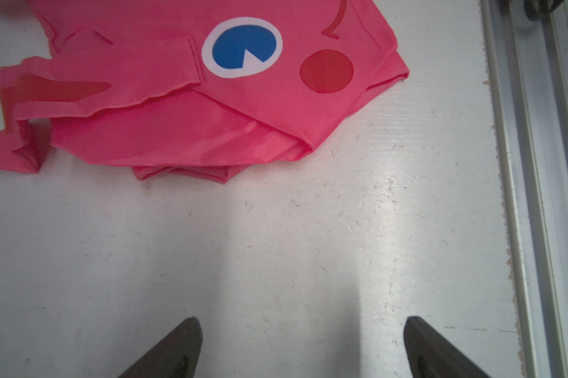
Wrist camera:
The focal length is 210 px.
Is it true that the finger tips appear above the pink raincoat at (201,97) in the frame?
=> no
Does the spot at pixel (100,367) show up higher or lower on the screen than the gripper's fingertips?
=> lower
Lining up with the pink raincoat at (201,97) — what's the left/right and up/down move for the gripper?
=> left by 5.5cm; up by 7.9cm
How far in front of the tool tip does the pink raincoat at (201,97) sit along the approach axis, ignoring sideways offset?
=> 9.0cm
